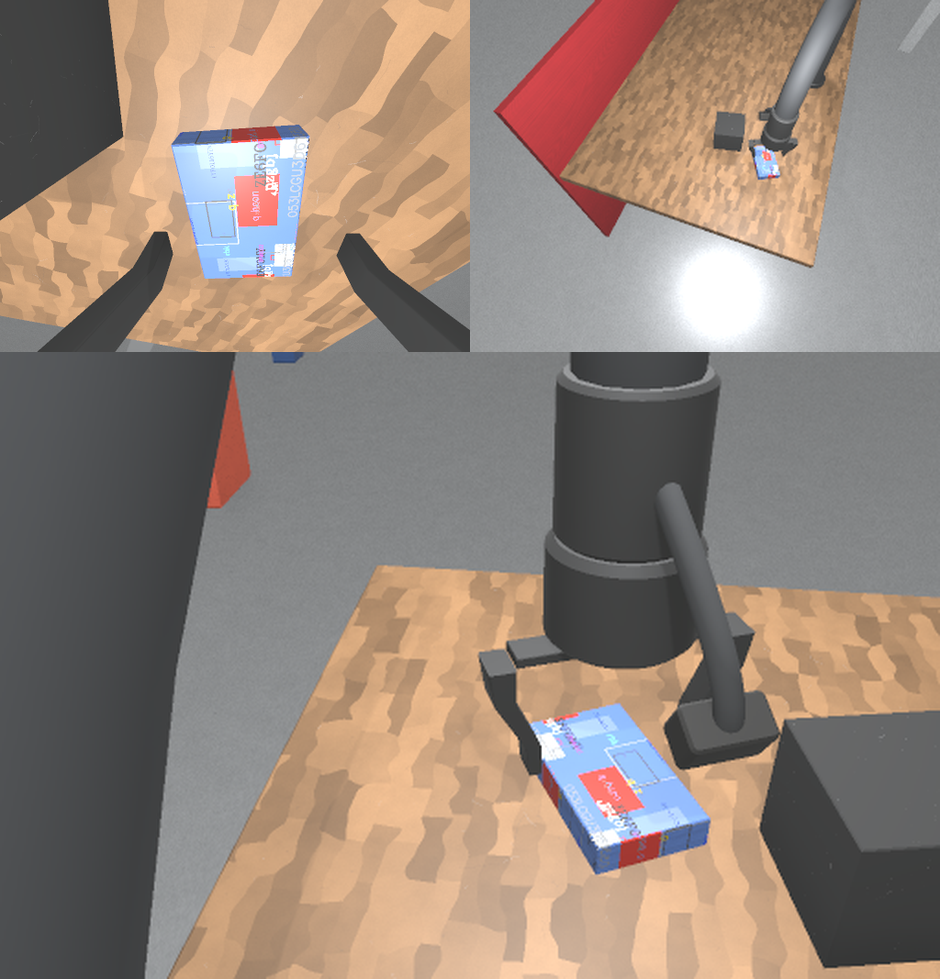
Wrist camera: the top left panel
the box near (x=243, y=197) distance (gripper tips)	1.1 in
